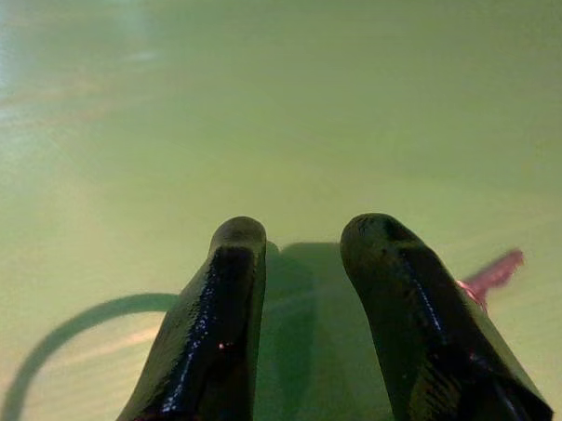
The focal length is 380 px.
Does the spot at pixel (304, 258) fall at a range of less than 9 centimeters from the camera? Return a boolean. False
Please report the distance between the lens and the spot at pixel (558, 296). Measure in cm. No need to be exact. 11 centimeters.
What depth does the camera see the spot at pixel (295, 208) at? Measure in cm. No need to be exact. 13 centimeters.
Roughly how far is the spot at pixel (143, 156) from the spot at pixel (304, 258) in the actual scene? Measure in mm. 71 millimeters.
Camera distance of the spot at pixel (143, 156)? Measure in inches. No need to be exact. 5 inches.
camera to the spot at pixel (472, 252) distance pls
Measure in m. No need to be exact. 0.12 meters.
